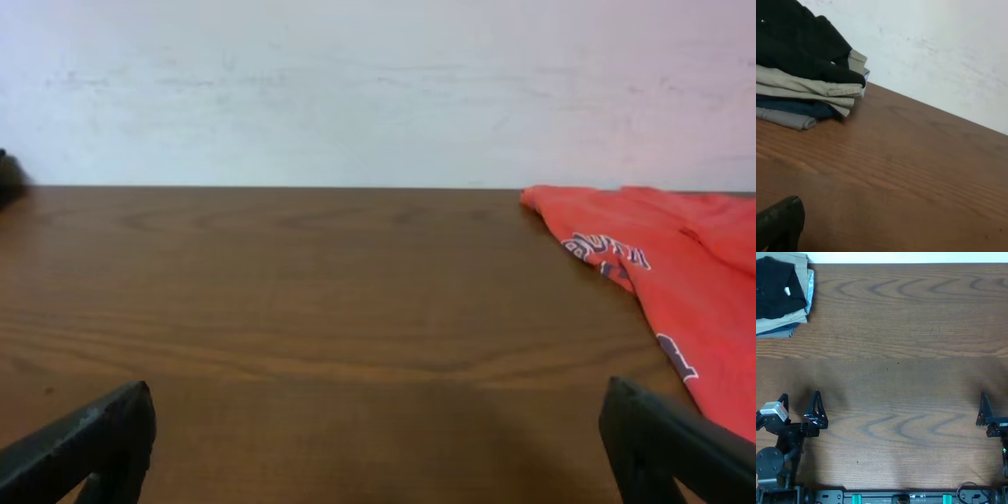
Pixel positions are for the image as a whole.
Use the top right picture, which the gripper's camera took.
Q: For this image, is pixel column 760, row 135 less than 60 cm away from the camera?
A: yes
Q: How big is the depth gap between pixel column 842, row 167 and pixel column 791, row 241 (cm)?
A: 24.3
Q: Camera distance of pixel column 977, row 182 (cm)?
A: 41.2
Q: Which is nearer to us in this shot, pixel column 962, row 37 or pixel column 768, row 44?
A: pixel column 768, row 44
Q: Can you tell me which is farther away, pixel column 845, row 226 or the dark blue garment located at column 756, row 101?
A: dark blue garment located at column 756, row 101
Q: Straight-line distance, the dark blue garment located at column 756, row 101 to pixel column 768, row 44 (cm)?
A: 8.2
